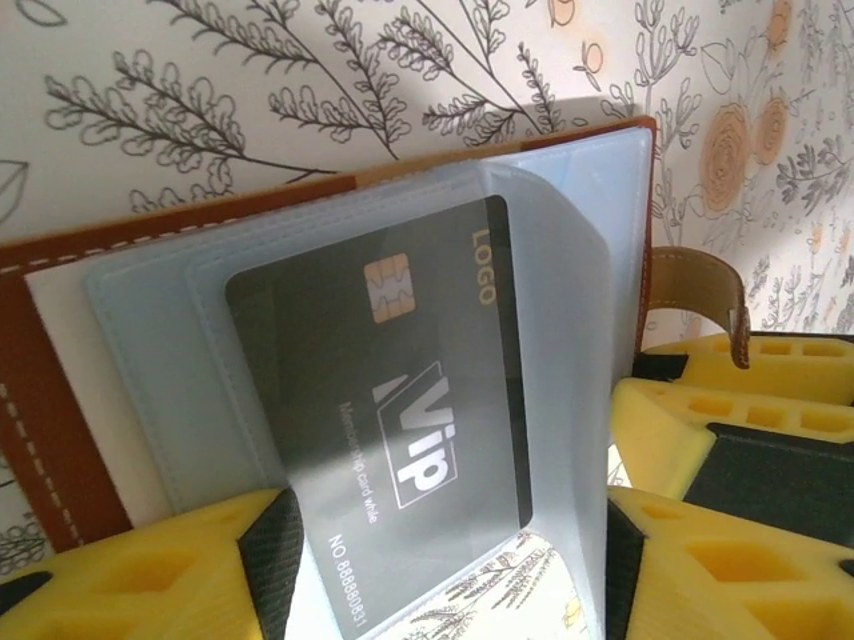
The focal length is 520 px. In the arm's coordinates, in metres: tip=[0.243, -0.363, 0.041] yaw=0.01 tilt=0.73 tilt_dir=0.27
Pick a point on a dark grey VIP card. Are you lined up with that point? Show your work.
Dark grey VIP card: at (387, 387)
Spot straight below the gripper: (395, 479)
Gap right in the picture ≈ -0.001 m
Gap up in the picture ≈ 0.020 m
Picture right, in the arm's axes = (cos(yaw), sin(yaw)) = (cos(0.01), sin(0.01)) = (1.000, 0.010)
Picture up, in the arm's axes = (-sin(yaw), cos(yaw)) = (-0.010, 1.000)
Move = gap right × picture right + gap up × picture up = -0.001 × (1.000, 0.010) + 0.020 × (-0.010, 1.000) = (-0.001, 0.020) m
Target = tip + move = (0.243, -0.363) + (-0.001, 0.020) = (0.242, -0.343) m
Distance to move = √((-0.001)² + 0.020²) = 0.02002 m
Lined up (within 0.02 m)? 0.02002 ≥ 0.02, so no
